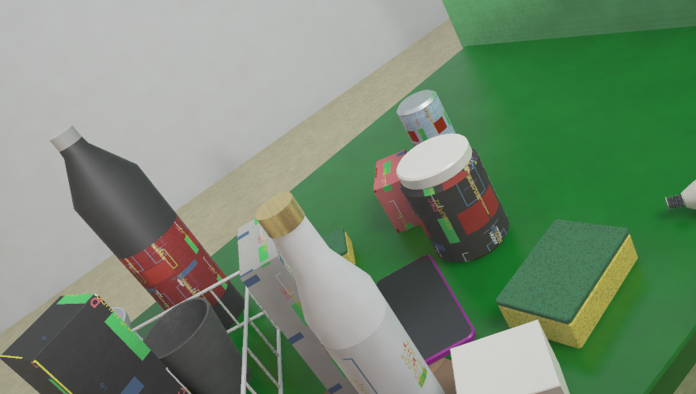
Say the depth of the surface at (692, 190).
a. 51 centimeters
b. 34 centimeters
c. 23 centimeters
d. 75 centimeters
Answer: a
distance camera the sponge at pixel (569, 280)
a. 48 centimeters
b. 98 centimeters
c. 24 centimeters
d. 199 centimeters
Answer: a
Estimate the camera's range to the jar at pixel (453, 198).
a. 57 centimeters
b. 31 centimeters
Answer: a
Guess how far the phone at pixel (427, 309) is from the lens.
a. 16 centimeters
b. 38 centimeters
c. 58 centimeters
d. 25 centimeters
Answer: c
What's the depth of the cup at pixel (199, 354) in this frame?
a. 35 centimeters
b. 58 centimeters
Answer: b
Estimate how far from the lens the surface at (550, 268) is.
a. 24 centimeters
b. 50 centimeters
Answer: b
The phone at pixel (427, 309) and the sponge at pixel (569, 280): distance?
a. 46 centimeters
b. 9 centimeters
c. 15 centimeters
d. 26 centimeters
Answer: c
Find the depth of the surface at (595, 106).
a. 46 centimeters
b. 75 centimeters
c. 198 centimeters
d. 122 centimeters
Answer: b
